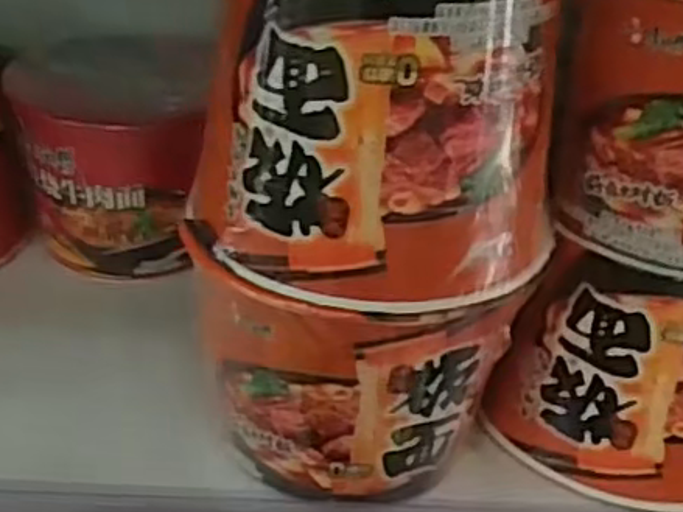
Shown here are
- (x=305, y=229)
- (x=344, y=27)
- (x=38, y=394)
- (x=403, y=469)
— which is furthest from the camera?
(x=38, y=394)

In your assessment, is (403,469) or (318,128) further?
(403,469)

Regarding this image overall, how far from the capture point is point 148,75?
50.1 centimetres

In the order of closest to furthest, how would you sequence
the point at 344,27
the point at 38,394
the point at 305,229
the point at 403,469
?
1. the point at 344,27
2. the point at 305,229
3. the point at 403,469
4. the point at 38,394

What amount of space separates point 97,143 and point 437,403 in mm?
223

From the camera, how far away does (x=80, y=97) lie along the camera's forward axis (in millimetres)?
475

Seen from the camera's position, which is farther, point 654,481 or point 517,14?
point 654,481

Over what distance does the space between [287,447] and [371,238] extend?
109 mm

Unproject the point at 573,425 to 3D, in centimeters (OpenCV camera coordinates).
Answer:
(10.0, 7.3, 40.5)

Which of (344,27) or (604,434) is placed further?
(604,434)

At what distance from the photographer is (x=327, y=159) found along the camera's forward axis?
11.89 inches

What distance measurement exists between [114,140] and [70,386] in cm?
13.9

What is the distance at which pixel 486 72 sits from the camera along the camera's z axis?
0.295 m

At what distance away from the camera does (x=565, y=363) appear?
0.398m

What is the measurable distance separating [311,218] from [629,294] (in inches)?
5.55

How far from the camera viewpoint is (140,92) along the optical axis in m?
0.485

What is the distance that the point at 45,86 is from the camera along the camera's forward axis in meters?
0.484

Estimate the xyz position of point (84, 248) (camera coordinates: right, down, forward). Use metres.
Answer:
(-0.145, -0.004, 0.505)

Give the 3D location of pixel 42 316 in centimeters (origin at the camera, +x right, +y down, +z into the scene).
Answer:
(-16.7, 3.4, 49.9)

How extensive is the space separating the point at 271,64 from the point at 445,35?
5.7 centimetres

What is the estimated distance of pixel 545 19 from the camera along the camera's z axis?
30.6cm

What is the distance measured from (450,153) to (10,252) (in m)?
0.316

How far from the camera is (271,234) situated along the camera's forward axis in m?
0.321
